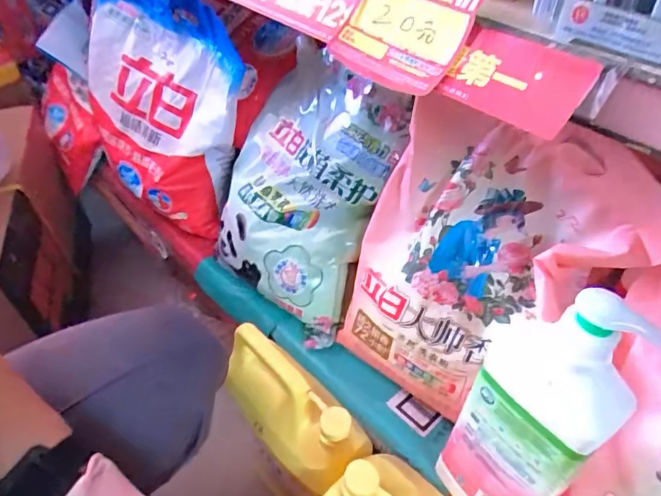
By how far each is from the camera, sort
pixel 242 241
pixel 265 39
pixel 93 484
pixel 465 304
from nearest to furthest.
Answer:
pixel 93 484, pixel 465 304, pixel 242 241, pixel 265 39

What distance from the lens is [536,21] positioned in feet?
0.92

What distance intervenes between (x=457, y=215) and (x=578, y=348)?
0.19m

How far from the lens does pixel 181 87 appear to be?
683 millimetres

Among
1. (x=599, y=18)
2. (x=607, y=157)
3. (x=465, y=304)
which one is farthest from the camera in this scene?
(x=465, y=304)

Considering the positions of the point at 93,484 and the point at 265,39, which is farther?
the point at 265,39

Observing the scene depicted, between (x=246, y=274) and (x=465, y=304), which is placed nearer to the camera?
(x=465, y=304)

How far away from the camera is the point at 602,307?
307mm

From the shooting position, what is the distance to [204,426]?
446mm

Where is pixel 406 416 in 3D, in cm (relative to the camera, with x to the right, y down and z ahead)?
(8.1, 18.2, 53.5)

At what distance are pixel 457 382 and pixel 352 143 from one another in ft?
0.86

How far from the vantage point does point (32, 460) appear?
310 mm

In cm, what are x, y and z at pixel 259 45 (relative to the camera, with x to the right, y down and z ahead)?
(-10.1, -29.0, 71.0)

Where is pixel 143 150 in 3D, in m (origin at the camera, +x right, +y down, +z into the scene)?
(-0.271, -0.141, 0.719)

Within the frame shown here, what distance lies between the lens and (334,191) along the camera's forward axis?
539 mm

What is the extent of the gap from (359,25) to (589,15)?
0.507ft

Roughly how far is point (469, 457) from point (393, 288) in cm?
16.6

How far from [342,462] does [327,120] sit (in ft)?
1.17

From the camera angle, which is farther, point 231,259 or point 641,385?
point 231,259

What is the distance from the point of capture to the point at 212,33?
24.99 inches

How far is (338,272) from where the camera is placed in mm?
569

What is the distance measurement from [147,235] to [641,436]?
71.1cm

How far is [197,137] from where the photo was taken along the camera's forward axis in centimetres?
65.6
